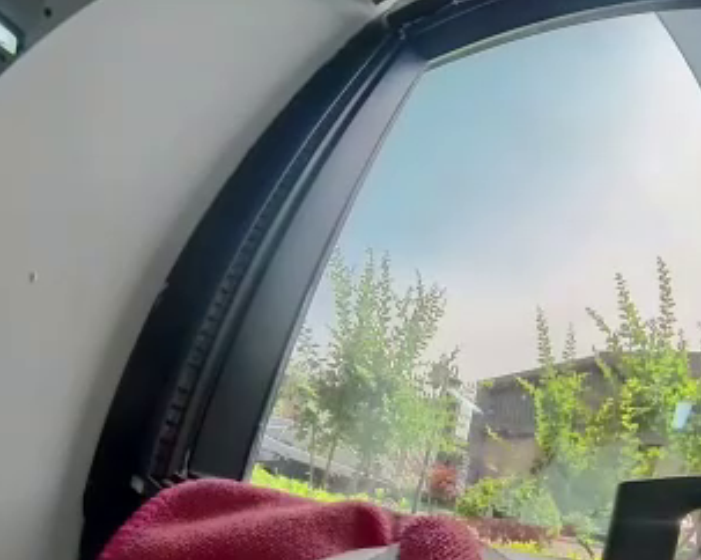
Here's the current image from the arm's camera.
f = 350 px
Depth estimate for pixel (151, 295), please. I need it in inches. roughly 12.7 in
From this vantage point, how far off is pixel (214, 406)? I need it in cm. roughly 29.8 cm
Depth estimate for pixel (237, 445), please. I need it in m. roughly 0.305 m
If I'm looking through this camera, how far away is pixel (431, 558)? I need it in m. roughly 0.068 m
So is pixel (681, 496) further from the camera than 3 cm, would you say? yes
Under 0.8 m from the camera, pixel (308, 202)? yes
